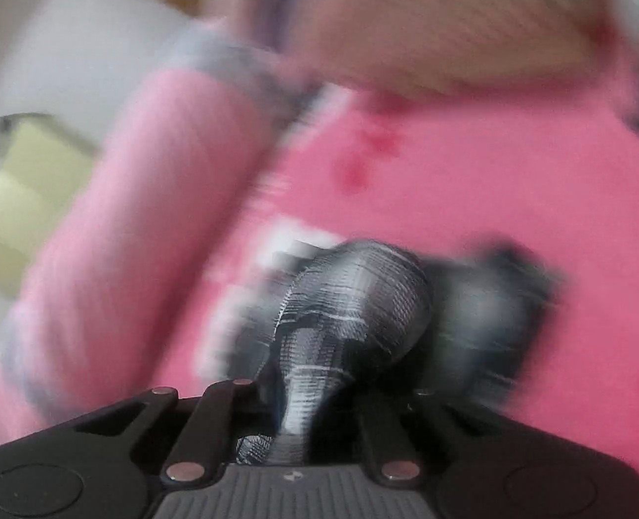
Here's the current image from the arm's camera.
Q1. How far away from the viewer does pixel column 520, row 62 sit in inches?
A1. 7.0 inches

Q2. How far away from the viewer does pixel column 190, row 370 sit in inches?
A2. 15.9 inches

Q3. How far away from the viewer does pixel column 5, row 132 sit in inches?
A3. 56.3 inches

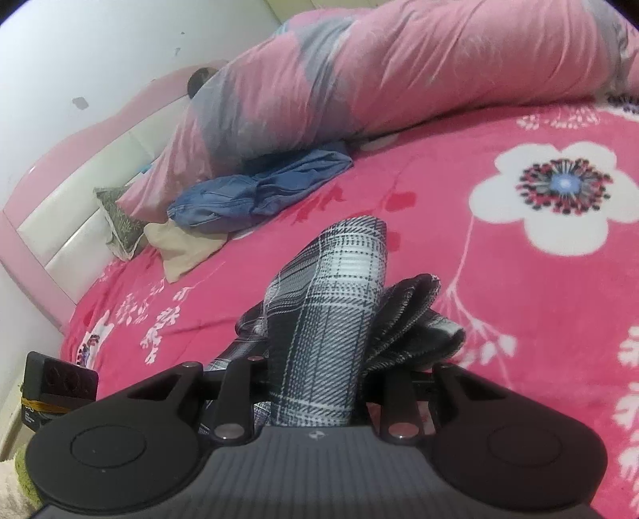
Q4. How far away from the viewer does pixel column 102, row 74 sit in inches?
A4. 33.6 inches

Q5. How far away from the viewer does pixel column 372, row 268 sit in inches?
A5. 3.0 inches

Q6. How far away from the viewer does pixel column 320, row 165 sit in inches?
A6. 22.4 inches

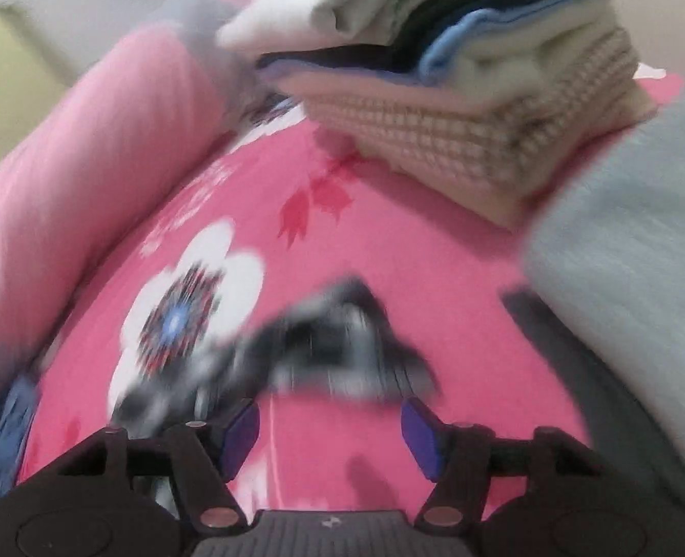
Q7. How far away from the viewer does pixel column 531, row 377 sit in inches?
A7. 7.2 inches

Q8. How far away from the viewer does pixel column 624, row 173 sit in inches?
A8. 5.7 inches

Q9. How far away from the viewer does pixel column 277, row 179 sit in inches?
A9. 17.8 inches

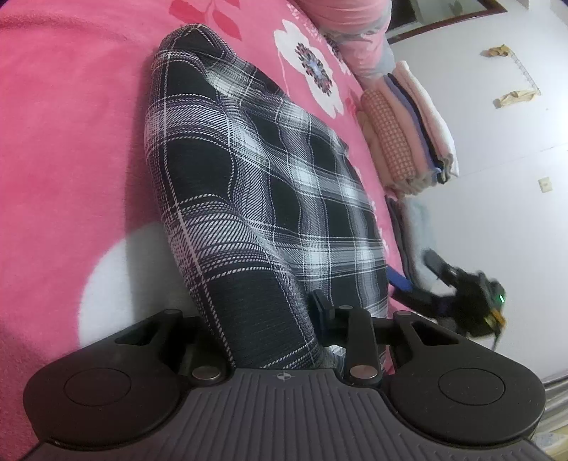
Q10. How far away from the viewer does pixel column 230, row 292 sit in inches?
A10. 3.1 inches

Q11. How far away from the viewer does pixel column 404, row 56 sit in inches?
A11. 65.4 inches

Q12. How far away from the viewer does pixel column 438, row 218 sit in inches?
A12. 56.1 inches

